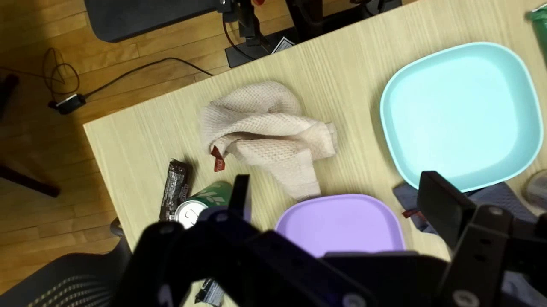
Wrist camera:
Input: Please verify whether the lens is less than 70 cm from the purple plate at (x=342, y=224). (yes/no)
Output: Yes.
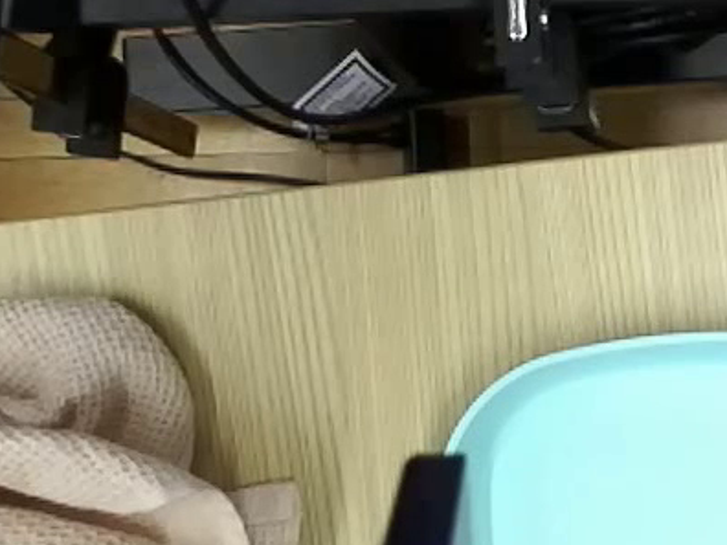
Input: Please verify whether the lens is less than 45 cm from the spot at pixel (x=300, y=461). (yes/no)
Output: No.
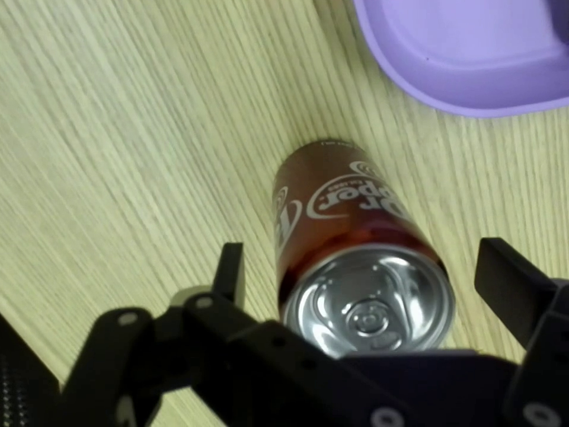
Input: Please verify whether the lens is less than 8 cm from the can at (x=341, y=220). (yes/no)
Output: No.
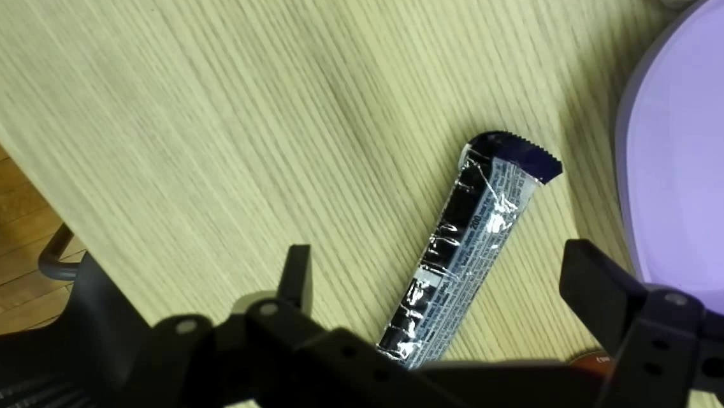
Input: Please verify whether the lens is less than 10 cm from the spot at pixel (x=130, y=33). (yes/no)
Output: No.
